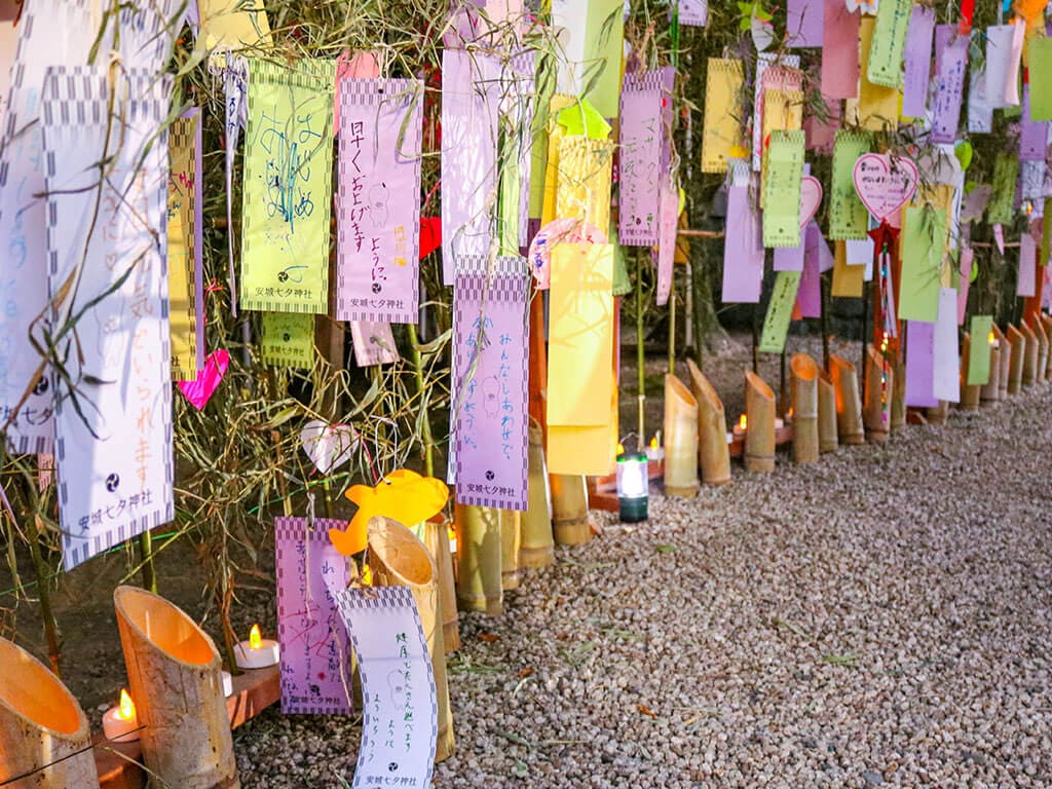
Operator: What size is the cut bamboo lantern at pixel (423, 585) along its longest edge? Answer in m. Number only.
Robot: 0.26
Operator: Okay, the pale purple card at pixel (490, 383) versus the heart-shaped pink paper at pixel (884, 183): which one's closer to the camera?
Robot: pale purple card
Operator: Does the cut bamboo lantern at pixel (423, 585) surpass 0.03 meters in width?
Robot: yes
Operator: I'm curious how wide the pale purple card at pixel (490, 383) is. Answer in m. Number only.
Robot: 0.07
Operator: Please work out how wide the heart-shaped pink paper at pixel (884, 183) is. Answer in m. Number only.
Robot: 0.12
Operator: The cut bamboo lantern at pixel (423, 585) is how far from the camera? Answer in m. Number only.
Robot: 1.68
